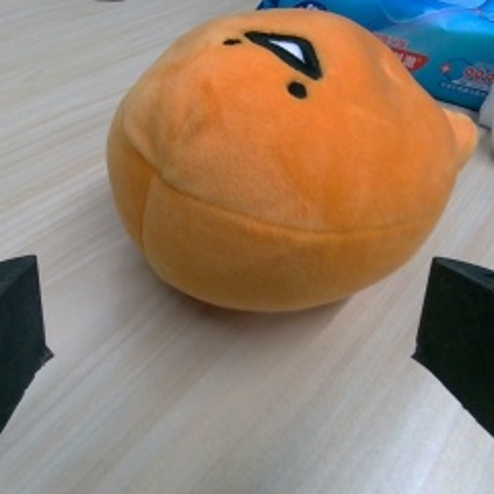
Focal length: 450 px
| the orange plush toy breadth (inches) | 4 |
| distance from camera to the orange plush toy (inches) | 5 |
